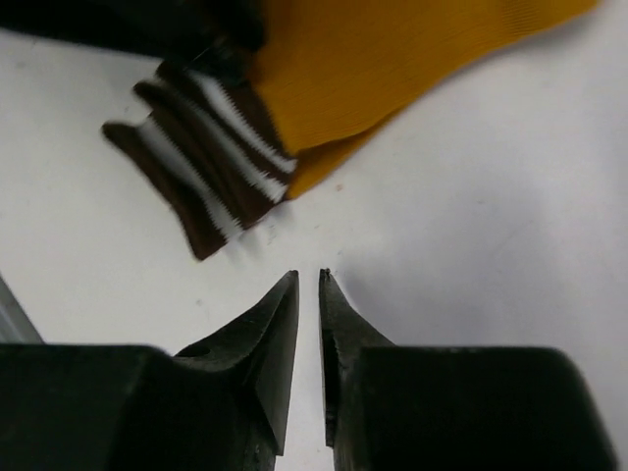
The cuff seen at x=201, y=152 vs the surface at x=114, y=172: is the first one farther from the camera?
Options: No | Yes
No
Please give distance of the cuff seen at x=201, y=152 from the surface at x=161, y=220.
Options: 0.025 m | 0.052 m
0.052 m
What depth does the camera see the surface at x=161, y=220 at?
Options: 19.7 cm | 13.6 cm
19.7 cm
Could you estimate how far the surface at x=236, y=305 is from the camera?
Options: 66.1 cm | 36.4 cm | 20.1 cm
20.1 cm
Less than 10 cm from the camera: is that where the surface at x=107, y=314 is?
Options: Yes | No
No
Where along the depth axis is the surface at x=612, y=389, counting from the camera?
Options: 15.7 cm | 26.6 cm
15.7 cm
